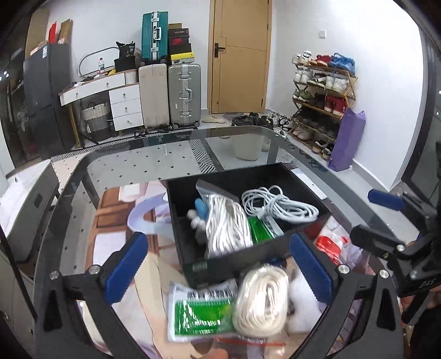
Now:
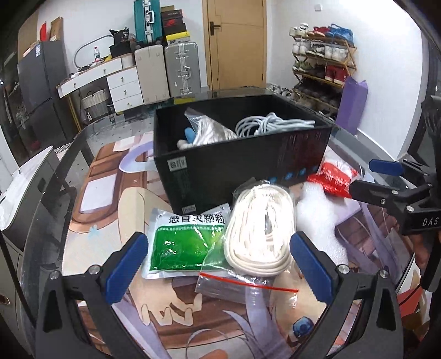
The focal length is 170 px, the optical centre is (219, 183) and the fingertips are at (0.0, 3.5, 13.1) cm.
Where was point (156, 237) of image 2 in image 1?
[177, 309]
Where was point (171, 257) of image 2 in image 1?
[190, 325]
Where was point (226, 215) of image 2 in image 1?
[233, 289]
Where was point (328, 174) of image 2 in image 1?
[322, 249]
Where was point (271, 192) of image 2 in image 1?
[271, 274]
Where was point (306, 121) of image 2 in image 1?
[310, 209]
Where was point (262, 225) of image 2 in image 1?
[263, 303]
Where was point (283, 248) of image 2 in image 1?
[278, 317]
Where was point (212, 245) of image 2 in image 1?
[223, 316]
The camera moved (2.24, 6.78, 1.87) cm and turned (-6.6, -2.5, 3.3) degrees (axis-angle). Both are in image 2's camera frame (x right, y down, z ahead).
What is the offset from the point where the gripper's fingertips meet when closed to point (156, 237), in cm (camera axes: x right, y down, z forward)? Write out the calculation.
Same point in image 1: (177, 309)
Lens distortion: too large to triangulate
Estimated depth ≈ 12.8 cm
Right of the camera ≈ -5.2 cm
Down from the camera ≈ 4.4 cm
From the fingertips = (right, down, depth) - fingertips = (-5.2, 4.4, 12.8) - (0.0, 3.5, 13.1) = (-5.2, 0.9, -0.3) cm
If I closed now, would that point be between the fingertips? no
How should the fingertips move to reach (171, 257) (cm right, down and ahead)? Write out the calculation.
Same point in image 1: (190, 325)
Lens distortion: too large to triangulate
Estimated depth ≈ 11.5 cm
Right of the camera ≈ -3.6 cm
Down from the camera ≈ 5.5 cm
From the fingertips = (right, down, depth) - fingertips = (-3.6, 5.5, 11.5) - (0.0, 3.5, 13.1) = (-3.6, 2.0, -1.6) cm
If I closed now, would that point be between the fingertips? maybe
